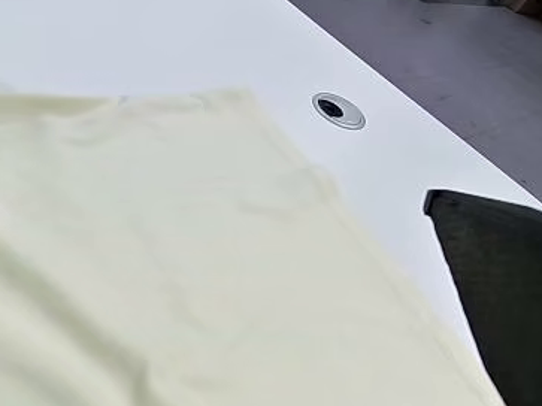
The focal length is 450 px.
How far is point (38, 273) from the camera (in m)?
0.227
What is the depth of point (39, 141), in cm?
29.3
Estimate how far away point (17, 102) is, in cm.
31.3
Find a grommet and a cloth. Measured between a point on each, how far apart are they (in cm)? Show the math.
Grommet: pixel (335, 108), depth ≈ 46.2 cm
Cloth: pixel (178, 330), depth ≈ 23.1 cm
Difference in the image plane ≈ 20.4 cm
Depth difference = 46.2 − 23.1 = 23.1 cm
Distance = √(difference in the image plane² + depth difference²) = √(20.4² + 23.1²) = 30.8 cm
